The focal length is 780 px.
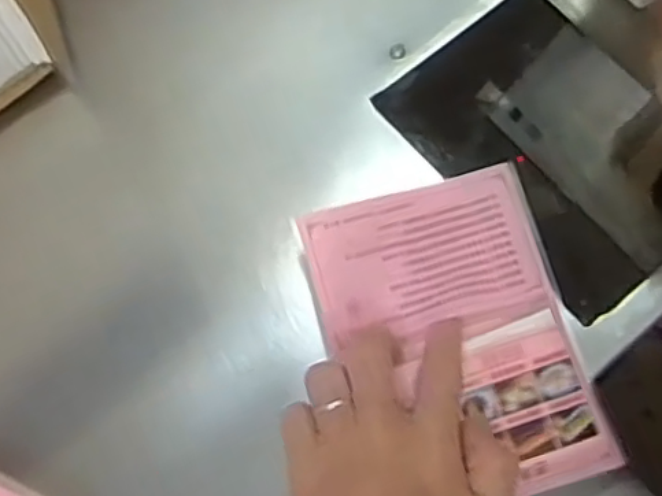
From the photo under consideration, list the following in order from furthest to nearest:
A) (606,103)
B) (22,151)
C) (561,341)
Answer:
1. (606,103)
2. (22,151)
3. (561,341)

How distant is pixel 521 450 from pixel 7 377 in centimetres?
38.5

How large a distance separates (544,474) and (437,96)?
33.7 centimetres

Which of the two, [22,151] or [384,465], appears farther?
[22,151]

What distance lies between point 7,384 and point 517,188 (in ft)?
1.299

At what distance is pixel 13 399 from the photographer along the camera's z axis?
58.3 cm

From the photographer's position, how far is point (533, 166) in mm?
584

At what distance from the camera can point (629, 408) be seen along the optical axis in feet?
3.448

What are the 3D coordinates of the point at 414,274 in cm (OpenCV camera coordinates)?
(4.4, 1.4, 39.9)

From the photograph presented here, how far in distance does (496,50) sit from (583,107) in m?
0.079

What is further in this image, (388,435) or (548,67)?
(548,67)

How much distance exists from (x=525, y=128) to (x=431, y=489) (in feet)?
1.171

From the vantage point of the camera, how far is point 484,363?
0.375 meters

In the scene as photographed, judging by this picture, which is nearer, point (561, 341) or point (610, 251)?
point (561, 341)

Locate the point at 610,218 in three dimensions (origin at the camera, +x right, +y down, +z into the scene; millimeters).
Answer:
(209, -22, 567)

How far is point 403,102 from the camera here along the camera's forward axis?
1.645ft

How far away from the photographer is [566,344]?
37.5 cm

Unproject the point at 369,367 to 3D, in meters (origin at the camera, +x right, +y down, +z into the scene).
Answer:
(0.017, 0.052, 0.342)

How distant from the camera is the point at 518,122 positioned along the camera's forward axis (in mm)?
603

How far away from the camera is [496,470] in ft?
1.121

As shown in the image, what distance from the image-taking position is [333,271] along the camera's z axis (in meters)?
0.392

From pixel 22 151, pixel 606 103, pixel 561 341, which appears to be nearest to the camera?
pixel 561 341

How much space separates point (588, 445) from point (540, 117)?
306 mm
